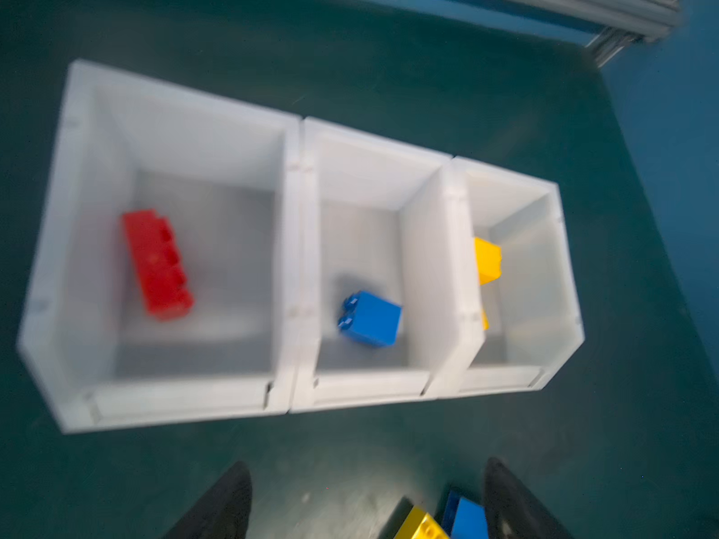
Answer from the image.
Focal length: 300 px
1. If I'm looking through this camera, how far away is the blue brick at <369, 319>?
around 23.2 cm
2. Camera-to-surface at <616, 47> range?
around 52.1 cm
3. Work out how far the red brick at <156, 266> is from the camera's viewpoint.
around 19.9 cm
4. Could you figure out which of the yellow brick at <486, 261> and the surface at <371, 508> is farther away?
the yellow brick at <486, 261>
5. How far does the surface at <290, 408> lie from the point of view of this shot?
around 20.1 cm
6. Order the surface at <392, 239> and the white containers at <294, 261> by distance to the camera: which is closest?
the white containers at <294, 261>
